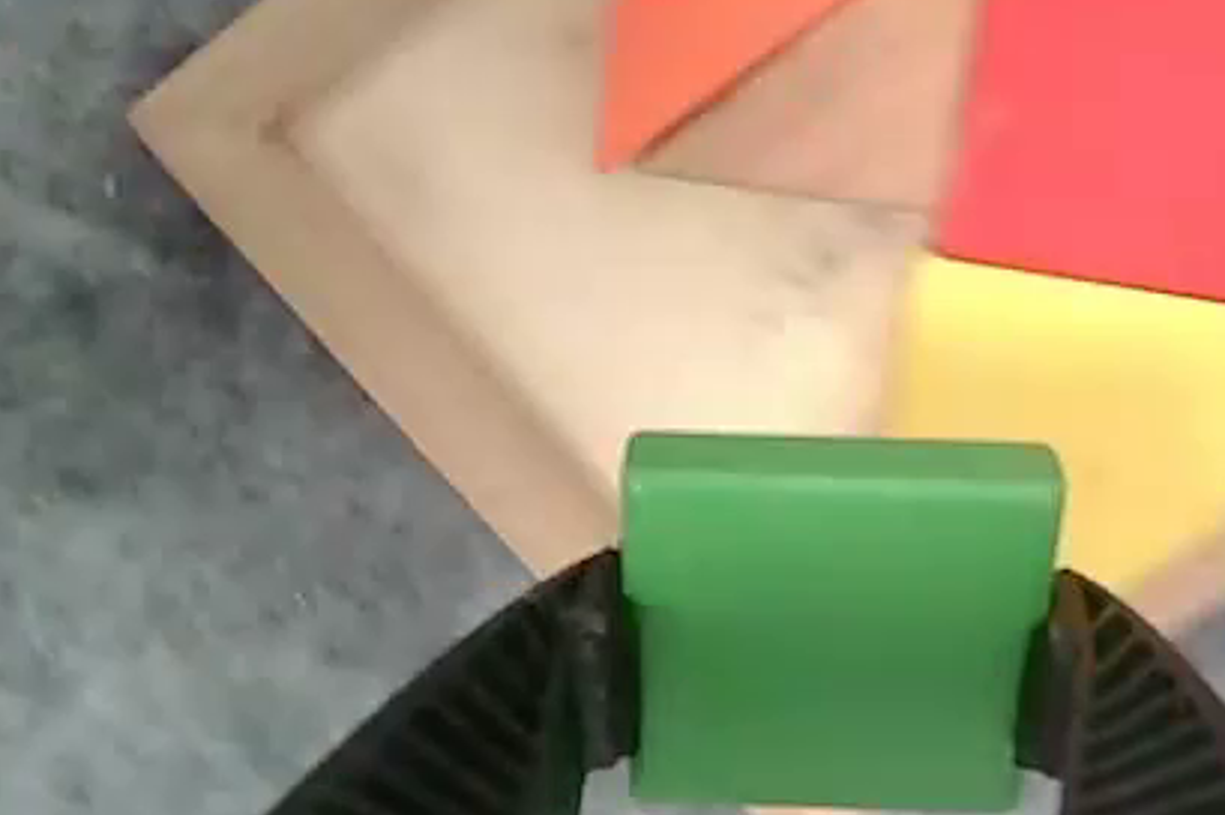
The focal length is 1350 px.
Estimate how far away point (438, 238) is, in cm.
15.6
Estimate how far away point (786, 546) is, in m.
0.116
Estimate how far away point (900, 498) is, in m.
0.114
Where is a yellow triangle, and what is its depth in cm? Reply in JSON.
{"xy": [1187, 411], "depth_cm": 15.8}
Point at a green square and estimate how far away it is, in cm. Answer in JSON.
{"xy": [840, 597], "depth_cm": 11.8}
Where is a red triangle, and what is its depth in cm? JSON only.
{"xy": [1181, 127], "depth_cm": 14.7}
